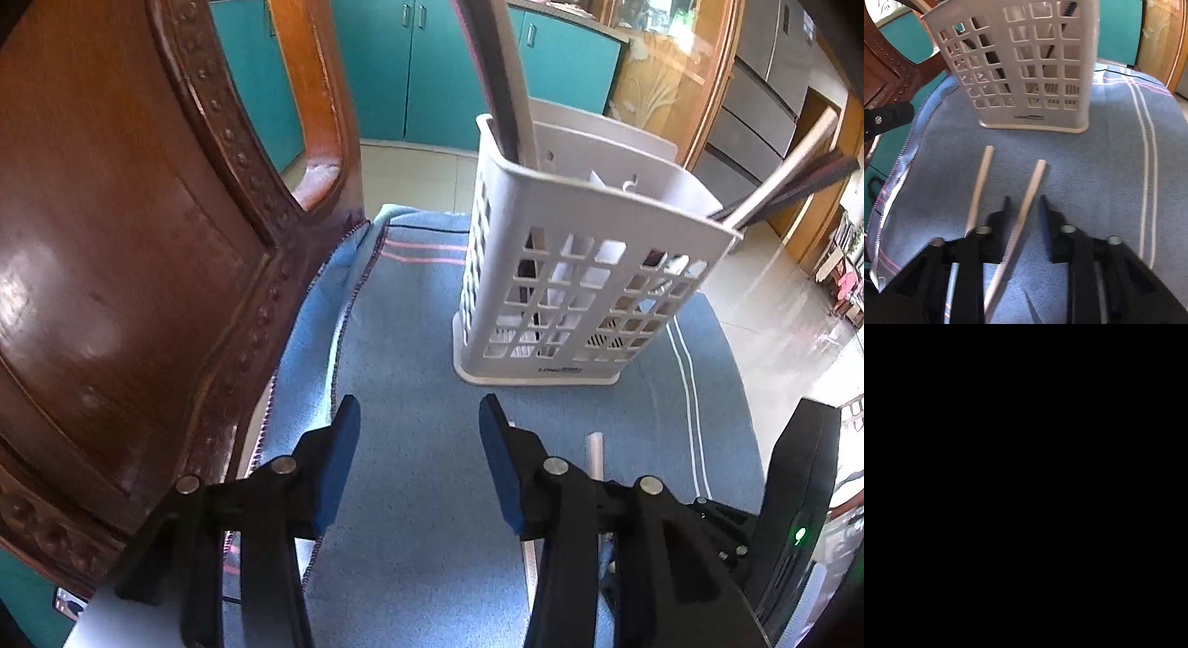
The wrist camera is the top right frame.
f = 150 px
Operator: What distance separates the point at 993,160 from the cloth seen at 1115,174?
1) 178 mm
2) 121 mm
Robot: 2) 121 mm
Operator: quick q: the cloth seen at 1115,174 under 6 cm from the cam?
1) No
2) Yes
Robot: 1) No
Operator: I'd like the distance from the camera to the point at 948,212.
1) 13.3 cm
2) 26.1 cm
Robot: 1) 13.3 cm
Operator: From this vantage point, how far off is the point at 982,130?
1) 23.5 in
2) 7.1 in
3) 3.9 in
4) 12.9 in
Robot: 2) 7.1 in
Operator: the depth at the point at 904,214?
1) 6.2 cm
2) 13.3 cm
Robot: 2) 13.3 cm
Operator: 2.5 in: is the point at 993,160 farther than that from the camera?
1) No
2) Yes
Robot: 2) Yes
